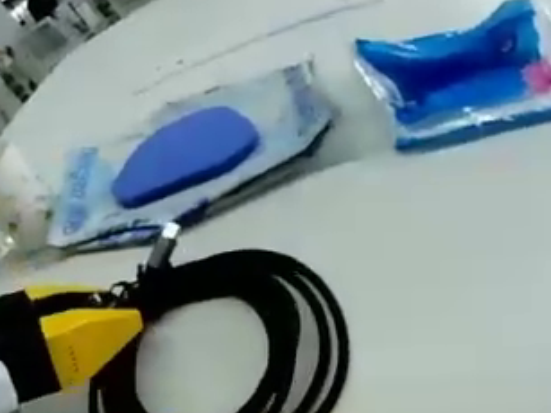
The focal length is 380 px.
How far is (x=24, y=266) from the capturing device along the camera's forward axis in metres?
0.264

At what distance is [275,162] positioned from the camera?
202mm

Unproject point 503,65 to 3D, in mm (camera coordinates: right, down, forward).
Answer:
(143, -89, 191)

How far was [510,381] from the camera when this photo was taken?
0.342 feet

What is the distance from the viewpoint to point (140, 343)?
170 mm

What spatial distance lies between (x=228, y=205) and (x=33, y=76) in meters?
3.629

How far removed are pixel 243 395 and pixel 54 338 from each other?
78mm

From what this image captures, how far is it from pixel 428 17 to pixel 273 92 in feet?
0.540

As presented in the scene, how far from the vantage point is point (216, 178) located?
0.743 feet

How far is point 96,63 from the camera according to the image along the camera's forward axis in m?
0.632

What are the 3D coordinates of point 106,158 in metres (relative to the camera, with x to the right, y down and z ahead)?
(-0.134, -0.041, 0.284)

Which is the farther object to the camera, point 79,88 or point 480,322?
point 79,88

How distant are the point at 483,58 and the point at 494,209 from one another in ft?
0.332

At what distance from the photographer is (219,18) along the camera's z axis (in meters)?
0.477

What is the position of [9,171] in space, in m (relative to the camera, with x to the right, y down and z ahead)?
(-0.190, -0.031, 0.227)

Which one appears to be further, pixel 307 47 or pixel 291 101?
pixel 307 47

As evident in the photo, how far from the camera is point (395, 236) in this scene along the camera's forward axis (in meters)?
0.161

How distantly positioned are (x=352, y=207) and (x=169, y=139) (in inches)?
5.87

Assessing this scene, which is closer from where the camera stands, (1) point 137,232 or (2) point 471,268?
(2) point 471,268

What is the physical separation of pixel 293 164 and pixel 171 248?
0.077 metres

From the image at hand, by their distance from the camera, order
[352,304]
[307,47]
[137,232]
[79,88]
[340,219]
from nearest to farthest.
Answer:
1. [352,304]
2. [340,219]
3. [137,232]
4. [307,47]
5. [79,88]

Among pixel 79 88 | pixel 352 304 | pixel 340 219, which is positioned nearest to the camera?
pixel 352 304

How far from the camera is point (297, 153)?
199 millimetres
